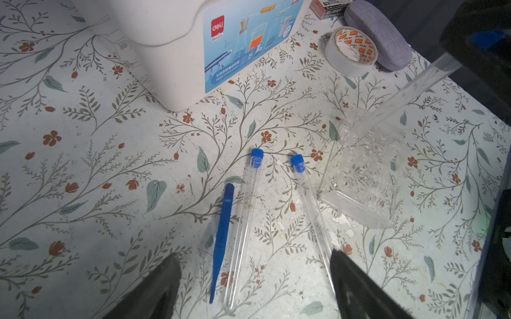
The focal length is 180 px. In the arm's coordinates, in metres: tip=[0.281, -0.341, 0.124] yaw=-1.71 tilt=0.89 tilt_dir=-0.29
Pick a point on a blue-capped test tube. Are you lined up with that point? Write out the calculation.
Blue-capped test tube: at (243, 229)
Spot straight below the gripper: (236, 253)
Gap right in the picture ≈ 0.007 m
Gap up in the picture ≈ 0.023 m
Picture right, in the arm's axes = (cos(yaw), sin(yaw)) = (cos(-1.71), sin(-1.71)) = (-0.139, -0.990)
Picture up, in the arm's axes = (-sin(yaw), cos(yaw)) = (0.990, -0.139)
Move = gap right * picture right + gap up * picture up = 0.007 * (-0.139, -0.990) + 0.023 * (0.990, -0.139) = (0.022, -0.010) m
New position = tip + move = (0.281, -0.341) + (0.022, -0.010) = (0.303, -0.351) m
Distance to move = sqrt(0.022^2 + (-0.010)^2) = 0.024 m
Lined up (within 0.02 m)? 0.024 >= 0.02, so no
